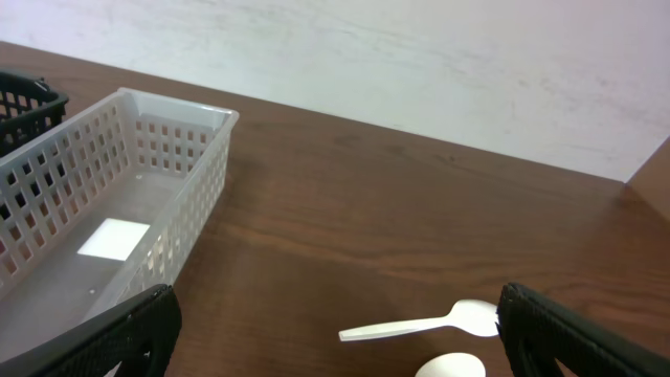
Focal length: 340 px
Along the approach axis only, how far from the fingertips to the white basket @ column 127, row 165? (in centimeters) 27.7cm from the fingertips.
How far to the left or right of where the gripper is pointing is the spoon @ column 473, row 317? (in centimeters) 12.8cm to the right to line up with the spoon @ column 473, row 317.
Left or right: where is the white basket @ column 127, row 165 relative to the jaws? Looks like left.
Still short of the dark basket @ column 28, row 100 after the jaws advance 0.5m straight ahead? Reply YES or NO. NO
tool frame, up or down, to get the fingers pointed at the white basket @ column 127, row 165 In the gripper frame, the vertical direction toward the white basket @ column 127, row 165 is down.
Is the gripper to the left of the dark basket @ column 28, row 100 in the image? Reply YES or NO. NO
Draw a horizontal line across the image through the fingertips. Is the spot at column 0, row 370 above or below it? The spot at column 0, row 370 appears below the fingertips in the image.
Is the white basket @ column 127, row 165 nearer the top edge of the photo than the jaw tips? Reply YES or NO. YES.
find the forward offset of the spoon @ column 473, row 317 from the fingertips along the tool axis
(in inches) 6.3in forward.
